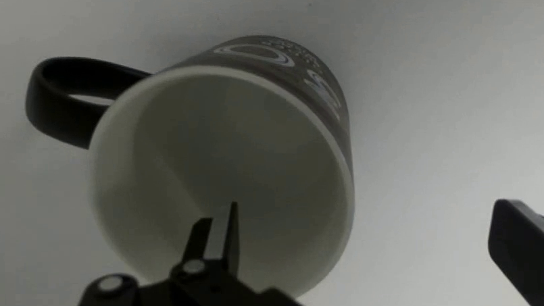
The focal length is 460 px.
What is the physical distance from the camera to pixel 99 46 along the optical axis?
233 mm

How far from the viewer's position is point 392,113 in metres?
0.223

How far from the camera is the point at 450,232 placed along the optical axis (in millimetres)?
240

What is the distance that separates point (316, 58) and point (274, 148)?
0.051 metres

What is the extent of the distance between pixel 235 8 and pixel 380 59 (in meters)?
0.072

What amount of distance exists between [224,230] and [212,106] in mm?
105

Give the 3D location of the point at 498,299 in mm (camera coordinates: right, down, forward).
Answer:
(122, 79, 250)

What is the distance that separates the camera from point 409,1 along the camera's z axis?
20.5 cm

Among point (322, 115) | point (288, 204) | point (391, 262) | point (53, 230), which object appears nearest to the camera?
point (322, 115)

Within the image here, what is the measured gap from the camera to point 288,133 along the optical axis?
0.230 m

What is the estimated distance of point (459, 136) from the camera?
0.222 meters

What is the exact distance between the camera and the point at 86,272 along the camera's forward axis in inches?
11.23

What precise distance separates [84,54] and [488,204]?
21.8 centimetres

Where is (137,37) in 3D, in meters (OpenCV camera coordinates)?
(-0.066, -0.057, 0.228)

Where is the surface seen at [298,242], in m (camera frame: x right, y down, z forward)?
(0.011, 0.036, 0.185)

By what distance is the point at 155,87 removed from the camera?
147 millimetres

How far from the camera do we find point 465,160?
226 millimetres

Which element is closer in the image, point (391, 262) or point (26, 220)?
point (391, 262)

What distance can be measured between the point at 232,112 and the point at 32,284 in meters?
0.182

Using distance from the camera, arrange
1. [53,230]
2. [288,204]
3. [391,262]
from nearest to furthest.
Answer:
1. [288,204]
2. [391,262]
3. [53,230]

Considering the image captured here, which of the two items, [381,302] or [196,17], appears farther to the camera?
[381,302]

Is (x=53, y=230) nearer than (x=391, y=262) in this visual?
No

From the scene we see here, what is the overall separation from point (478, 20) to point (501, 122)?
1.93 inches
